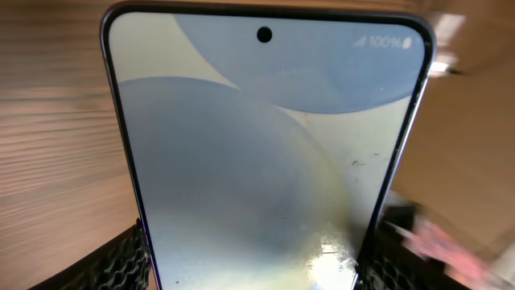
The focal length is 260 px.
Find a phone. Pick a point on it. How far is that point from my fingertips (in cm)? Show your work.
Where the fingertips would meet: pixel (255, 238), depth ≈ 9.5 cm
Phone: pixel (267, 93), depth ≈ 6.6 cm
Forward = object depth - fingertip depth = 6.6 - 9.5 = -2.9 cm
Right of the fingertips ≈ 0.3 cm
Down from the fingertips ≈ -4.7 cm
Straight-line distance = √(forward² + right² + down²) = √((-2.9)² + 0.3² + (-4.7)²) = 5.5 cm
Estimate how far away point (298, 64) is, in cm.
6.2
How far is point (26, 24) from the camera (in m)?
0.119
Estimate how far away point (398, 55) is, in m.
0.060
